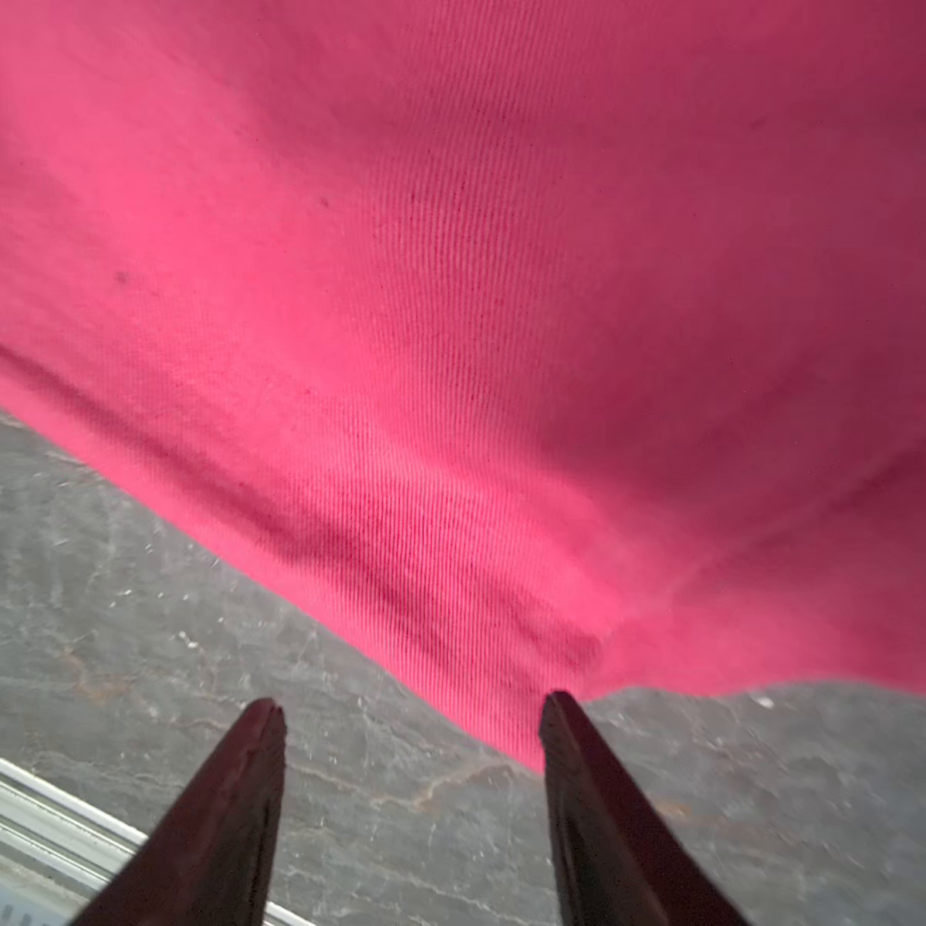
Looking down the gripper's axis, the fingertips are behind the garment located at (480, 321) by 6.4 centimeters.
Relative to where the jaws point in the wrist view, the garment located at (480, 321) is 5.8 centimeters up.
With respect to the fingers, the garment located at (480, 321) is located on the right.
